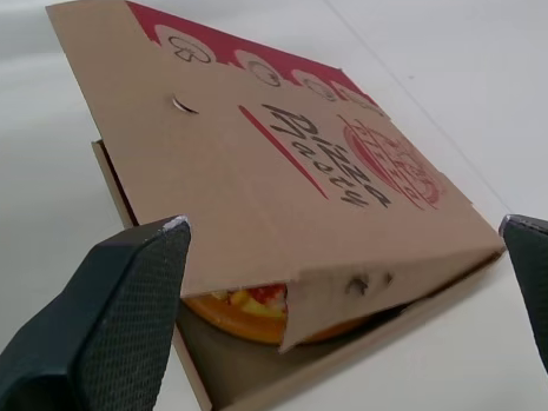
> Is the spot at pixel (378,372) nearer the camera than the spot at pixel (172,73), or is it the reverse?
the spot at pixel (172,73)
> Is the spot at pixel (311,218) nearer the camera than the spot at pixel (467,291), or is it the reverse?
the spot at pixel (311,218)
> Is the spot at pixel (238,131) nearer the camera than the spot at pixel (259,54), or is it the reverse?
the spot at pixel (238,131)
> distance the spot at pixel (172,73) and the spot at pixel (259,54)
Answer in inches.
3.4 inches
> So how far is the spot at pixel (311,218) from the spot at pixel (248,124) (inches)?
2.1 inches
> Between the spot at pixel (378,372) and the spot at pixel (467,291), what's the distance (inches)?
3.0 inches
